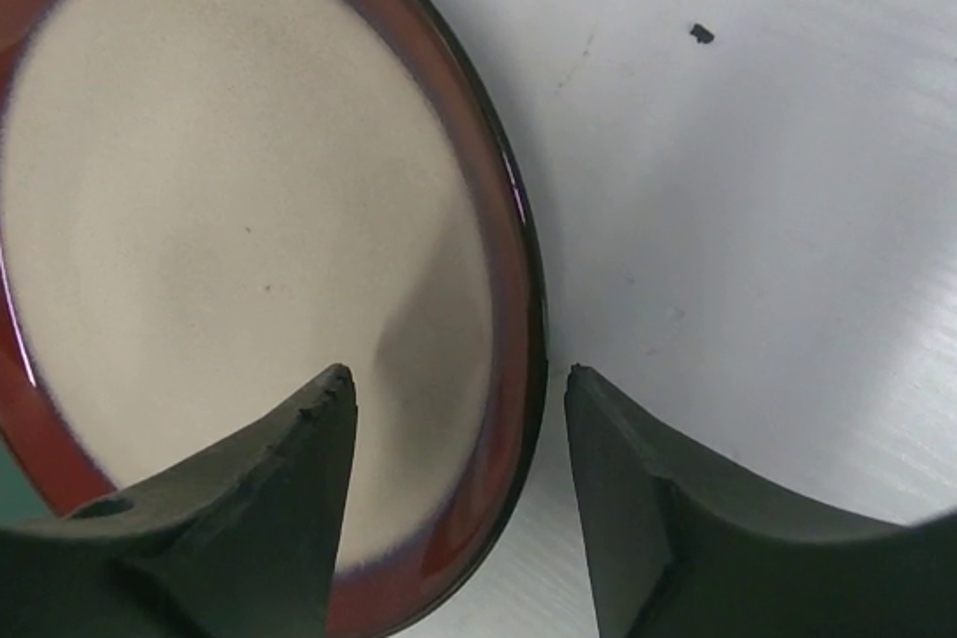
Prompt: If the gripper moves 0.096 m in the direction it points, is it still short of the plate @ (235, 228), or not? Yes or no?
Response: no

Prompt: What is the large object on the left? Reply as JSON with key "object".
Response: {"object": "plate"}

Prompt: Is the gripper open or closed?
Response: The gripper is open.

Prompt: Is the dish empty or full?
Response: Empty

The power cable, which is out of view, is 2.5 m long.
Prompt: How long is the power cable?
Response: 2.5 m

